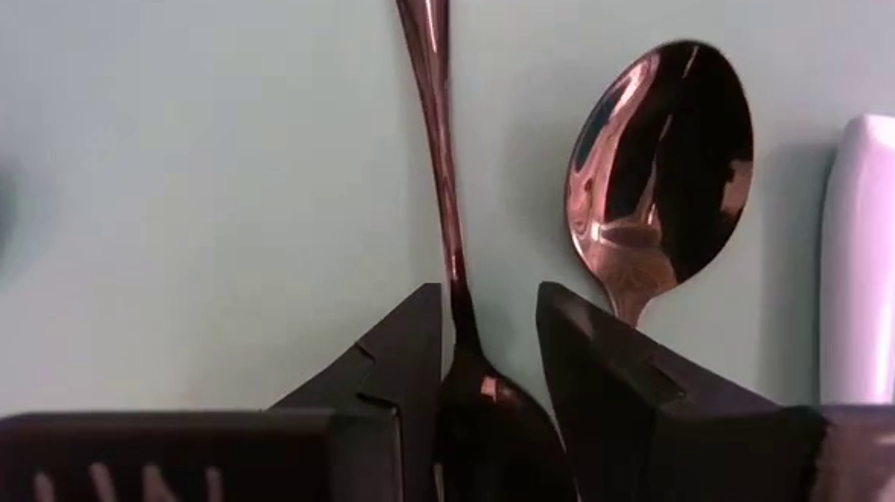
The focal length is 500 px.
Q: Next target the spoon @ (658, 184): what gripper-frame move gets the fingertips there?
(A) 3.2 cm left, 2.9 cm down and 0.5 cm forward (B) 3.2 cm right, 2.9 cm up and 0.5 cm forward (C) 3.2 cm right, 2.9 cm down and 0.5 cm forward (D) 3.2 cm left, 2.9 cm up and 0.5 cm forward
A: (B)
